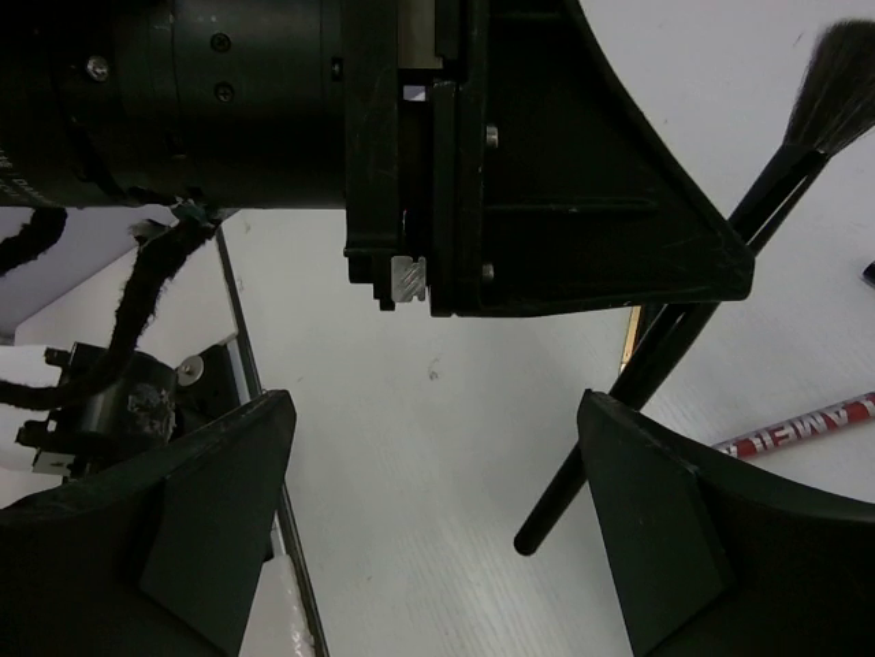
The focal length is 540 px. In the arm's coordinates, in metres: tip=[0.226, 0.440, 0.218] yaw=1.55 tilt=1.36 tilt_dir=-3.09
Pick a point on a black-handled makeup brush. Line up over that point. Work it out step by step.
Black-handled makeup brush: pixel (834, 112)
Spot straight below the gripper: (557, 517)
Error right in the picture ≈ 0.114 m
Error up in the picture ≈ 0.064 m
Picture right, in the arm's axes = (cos(yaw), sin(yaw)) = (cos(1.55), sin(1.55)) = (0.021, 1.000)
Picture up, in the arm's axes = (-sin(yaw), cos(yaw)) = (-1.000, 0.021)
Move = error right × picture right + error up × picture up = 0.114 × (0.021, 1.000) + 0.064 × (-1.000, 0.021) = (-0.062, 0.115) m
New position = tip + move = (0.226, 0.440) + (-0.062, 0.115) = (0.164, 0.555) m
Length of the move = √((-0.062)² + 0.115²) = 0.131 m
Lined up before the move (within 0.02 m)? 0.131 ≥ 0.02, so no
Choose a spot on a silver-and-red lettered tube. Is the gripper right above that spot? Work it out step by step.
Silver-and-red lettered tube: pixel (852, 411)
Spot straight below the gripper: (557, 517)
Error right in the picture ≈ 0.163 m
Error up in the picture ≈ 0.044 m
Picture right, in the arm's axes = (cos(yaw), sin(yaw)) = (cos(1.55), sin(1.55)) = (0.021, 1.000)
Picture up, in the arm's axes = (-sin(yaw), cos(yaw)) = (-1.000, 0.021)
Move = error right × picture right + error up × picture up = 0.163 × (0.021, 1.000) + 0.044 × (-1.000, 0.021) = (-0.041, 0.164) m
New position = tip + move = (0.226, 0.440) + (-0.041, 0.164) = (0.185, 0.604) m
Length of the move = √((-0.041)² + 0.164²) = 0.169 m
Lined up (within 0.02 m)? 0.169 ≥ 0.02, so no
